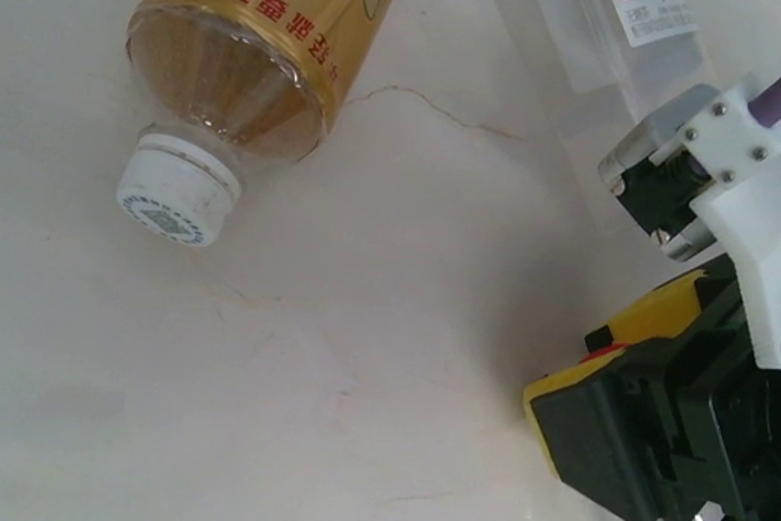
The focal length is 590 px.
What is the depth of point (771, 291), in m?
0.155
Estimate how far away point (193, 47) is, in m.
0.157
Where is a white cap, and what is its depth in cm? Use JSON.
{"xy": [179, 191], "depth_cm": 15.4}
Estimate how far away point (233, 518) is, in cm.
19.6
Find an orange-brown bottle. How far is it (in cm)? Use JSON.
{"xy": [246, 65], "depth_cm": 15.7}
